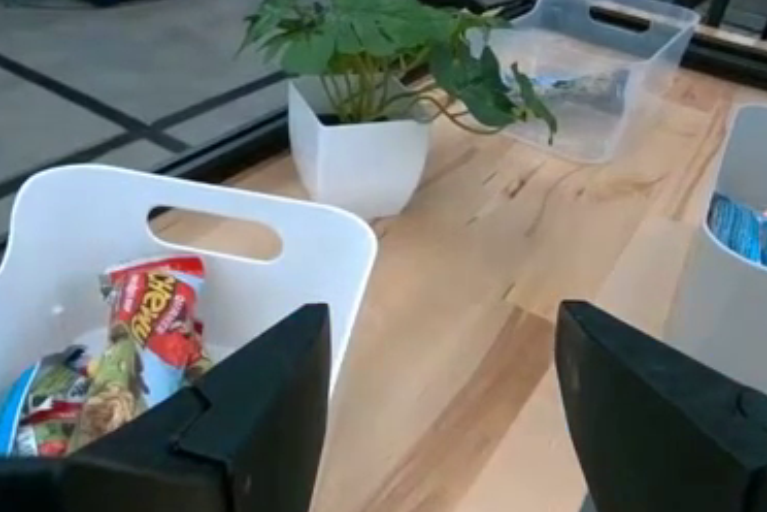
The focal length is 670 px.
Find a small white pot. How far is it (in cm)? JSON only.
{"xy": [357, 160], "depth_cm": 36.9}
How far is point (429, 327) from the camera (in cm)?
32.8
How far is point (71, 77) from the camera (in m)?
2.711
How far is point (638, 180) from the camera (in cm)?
47.7
